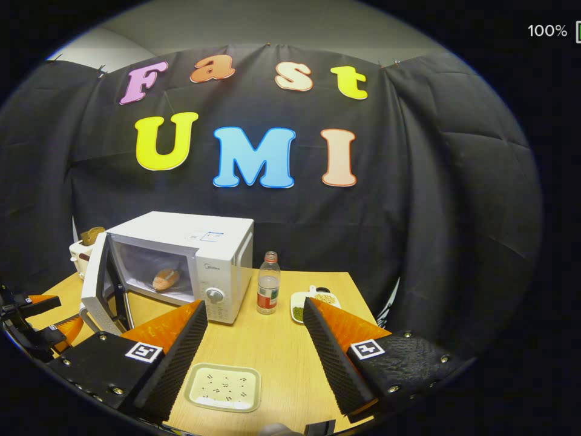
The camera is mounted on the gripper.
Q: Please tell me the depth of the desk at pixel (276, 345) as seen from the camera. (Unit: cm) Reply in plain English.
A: Measured from the camera, the desk at pixel (276, 345) is 38.2 centimeters away.
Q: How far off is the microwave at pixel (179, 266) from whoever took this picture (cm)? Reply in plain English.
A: The microwave at pixel (179, 266) lies at roughly 52.9 centimeters from the camera.
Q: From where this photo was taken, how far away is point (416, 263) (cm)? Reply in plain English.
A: The estimated depth of point (416, 263) from the camera is 63.9 centimeters.
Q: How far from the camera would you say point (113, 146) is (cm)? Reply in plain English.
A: The camera sees point (113, 146) at a depth of 58.8 centimeters.
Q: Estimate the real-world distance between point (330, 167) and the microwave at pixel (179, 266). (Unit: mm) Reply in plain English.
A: The vector from point (330, 167) to the microwave at pixel (179, 266) has a length of 731 millimeters.
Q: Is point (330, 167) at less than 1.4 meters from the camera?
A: Yes
